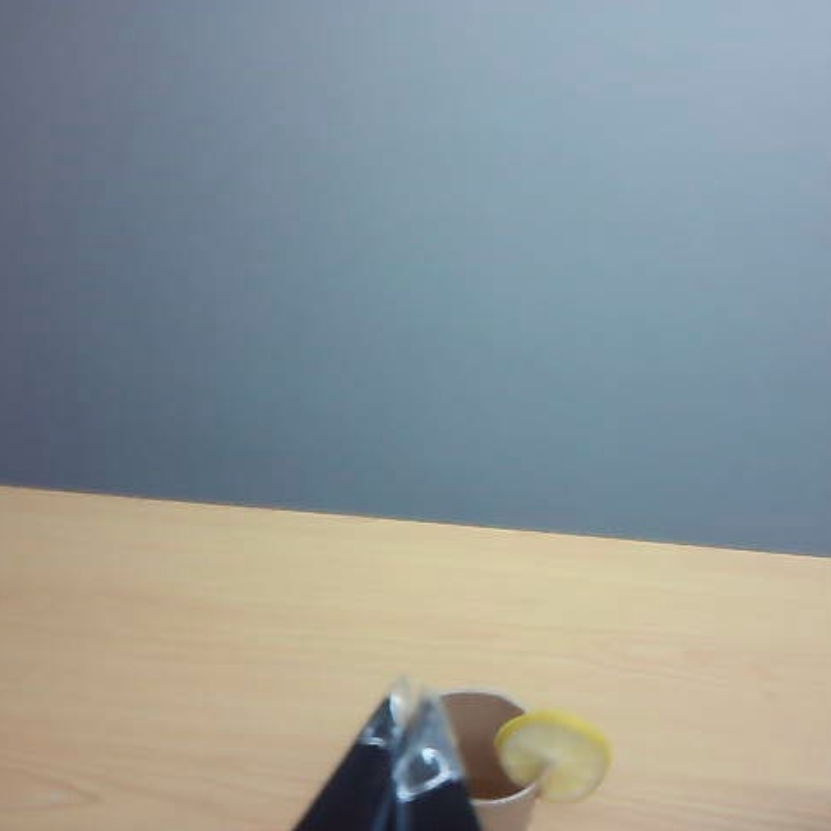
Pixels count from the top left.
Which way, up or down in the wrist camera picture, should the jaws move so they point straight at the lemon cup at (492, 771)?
In the wrist camera image, pointing straight at the lemon cup at (492, 771) requires the gripper to move down.
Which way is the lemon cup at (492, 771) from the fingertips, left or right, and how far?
Taken left-right from the claw, the lemon cup at (492, 771) is located 13 mm to the right.
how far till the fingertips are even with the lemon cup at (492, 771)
Along the gripper's pointing direction, the lemon cup at (492, 771) lies ahead of the fingertips by 208 mm.
